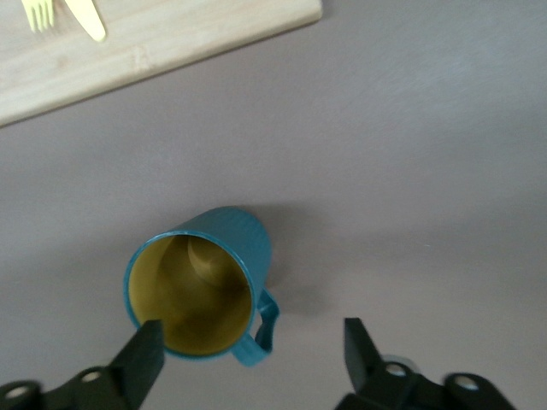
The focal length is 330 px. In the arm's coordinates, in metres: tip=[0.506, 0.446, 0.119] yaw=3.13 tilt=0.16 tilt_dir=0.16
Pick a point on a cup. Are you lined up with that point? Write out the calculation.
Cup: pixel (197, 277)
Spot straight below the gripper: (283, 258)
Error right in the picture ≈ -0.065 m
Error up in the picture ≈ -0.009 m
Picture right, in the arm's axes = (cos(yaw), sin(yaw)) = (cos(3.13), sin(3.13)) = (-1.000, 0.012)
Picture up, in the arm's axes = (-sin(yaw), cos(yaw)) = (-0.012, -1.000)
Move = error right * picture right + error up * picture up = -0.065 * (-1.000, 0.012) + (-0.009) * (-0.012, -1.000) = (0.065, 0.008) m
New position = tip + move = (0.506, 0.446) + (0.065, 0.008) = (0.571, 0.454) m
Distance to move = sqrt(0.065^2 + 0.008^2) = 0.065 m
Lined up (within 0.02 m)? 0.065 >= 0.02, so no
